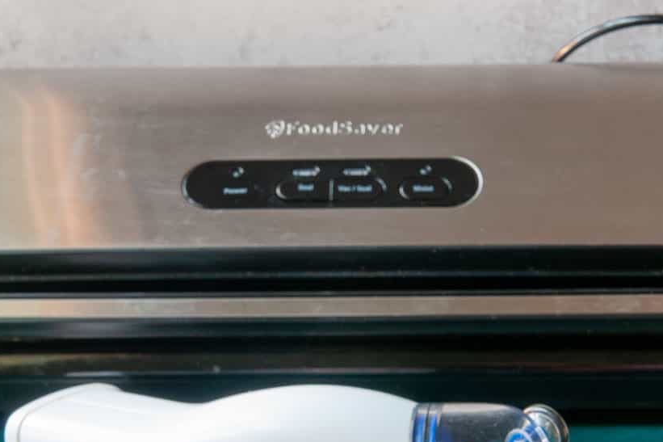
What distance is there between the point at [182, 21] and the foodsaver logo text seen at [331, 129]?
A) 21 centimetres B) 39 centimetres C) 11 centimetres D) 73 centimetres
A

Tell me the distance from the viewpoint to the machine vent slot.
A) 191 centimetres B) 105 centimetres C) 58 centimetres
C

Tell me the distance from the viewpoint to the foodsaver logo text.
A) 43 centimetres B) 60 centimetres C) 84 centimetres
B

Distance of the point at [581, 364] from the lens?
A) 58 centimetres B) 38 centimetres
A

